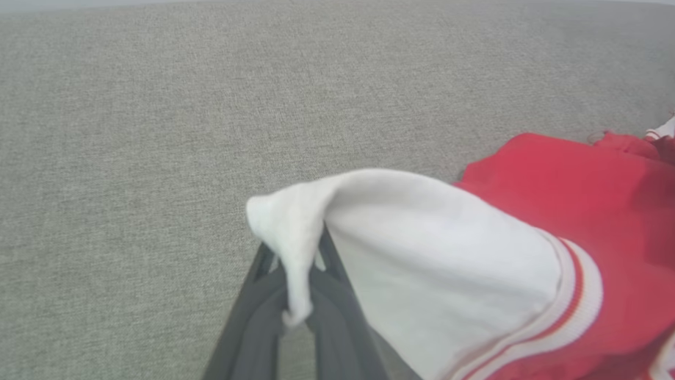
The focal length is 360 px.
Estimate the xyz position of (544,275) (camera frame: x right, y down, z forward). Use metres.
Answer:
(0.061, 0.025, 0.109)

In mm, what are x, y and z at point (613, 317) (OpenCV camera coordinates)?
(86, 40, 114)

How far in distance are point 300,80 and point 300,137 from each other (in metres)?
0.05

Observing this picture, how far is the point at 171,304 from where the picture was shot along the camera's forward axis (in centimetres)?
15.1

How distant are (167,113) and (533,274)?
0.20m

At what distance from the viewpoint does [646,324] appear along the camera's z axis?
114 mm

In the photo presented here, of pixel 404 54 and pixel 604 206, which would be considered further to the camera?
pixel 404 54

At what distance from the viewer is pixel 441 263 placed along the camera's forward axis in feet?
0.34

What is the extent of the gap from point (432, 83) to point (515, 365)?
0.20 metres

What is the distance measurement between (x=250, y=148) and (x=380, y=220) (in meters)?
0.13

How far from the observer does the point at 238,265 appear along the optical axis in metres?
0.17

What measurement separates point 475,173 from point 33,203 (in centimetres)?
23.6

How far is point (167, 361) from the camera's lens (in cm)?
13.9

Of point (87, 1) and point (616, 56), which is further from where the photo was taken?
point (87, 1)

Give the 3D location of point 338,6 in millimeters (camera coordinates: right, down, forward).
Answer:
(0, -163, 322)

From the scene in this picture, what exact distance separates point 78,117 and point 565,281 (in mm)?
250

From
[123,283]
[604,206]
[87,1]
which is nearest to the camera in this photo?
[123,283]

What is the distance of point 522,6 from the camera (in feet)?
1.24

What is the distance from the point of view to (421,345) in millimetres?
123

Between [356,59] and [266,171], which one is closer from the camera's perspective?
[266,171]

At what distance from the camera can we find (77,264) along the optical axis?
0.15 metres

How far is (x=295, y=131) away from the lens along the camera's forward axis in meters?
0.22

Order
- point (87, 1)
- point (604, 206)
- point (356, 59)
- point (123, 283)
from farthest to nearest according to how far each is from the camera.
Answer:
point (87, 1) > point (356, 59) > point (604, 206) > point (123, 283)
